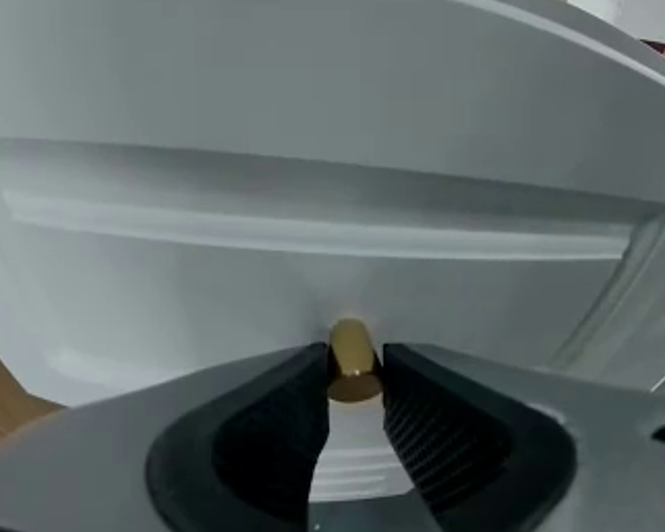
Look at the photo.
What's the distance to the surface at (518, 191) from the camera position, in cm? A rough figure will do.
10 centimetres
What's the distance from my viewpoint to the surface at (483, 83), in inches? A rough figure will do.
3 inches
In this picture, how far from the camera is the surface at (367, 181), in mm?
93 millimetres
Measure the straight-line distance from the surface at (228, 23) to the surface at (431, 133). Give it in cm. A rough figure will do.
6 centimetres
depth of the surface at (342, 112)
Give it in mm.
76 millimetres
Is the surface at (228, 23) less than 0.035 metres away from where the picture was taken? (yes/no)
no
